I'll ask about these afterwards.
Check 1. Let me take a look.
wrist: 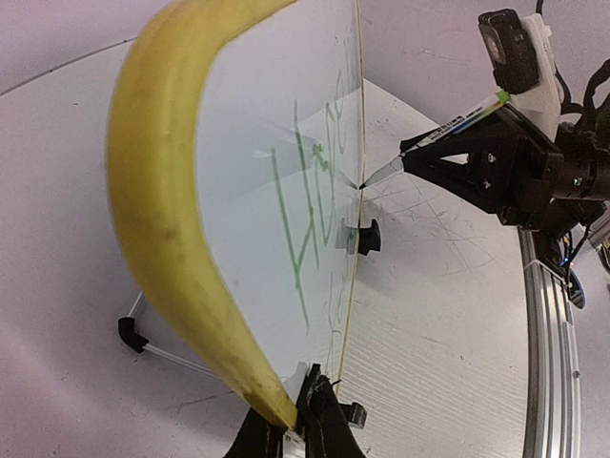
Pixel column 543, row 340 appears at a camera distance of 30.2 cm.
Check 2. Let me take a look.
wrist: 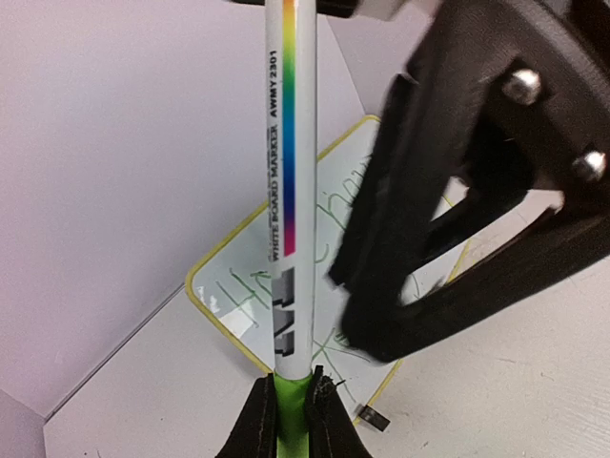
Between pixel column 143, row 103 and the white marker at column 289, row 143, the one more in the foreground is the white marker at column 289, row 143.
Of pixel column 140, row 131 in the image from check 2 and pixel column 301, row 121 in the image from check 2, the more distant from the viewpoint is pixel column 140, row 131 in the image from check 2.
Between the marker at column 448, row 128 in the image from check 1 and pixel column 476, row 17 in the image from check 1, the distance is 47.4 cm.
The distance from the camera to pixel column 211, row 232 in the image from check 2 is 68.7 cm.
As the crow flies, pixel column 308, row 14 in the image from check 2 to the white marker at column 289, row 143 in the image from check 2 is 2.7 cm.
